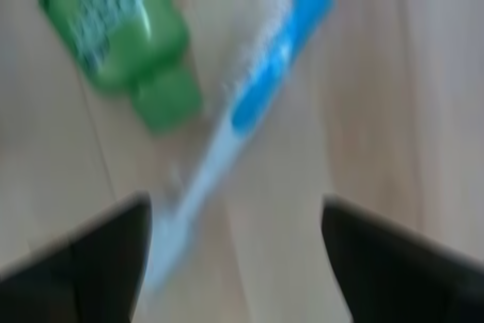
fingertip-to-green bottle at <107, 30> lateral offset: 1.6in left
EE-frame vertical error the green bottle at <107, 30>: 2.1in up
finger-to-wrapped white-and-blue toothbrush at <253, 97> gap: 1.6in
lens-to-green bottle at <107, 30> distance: 4.1in
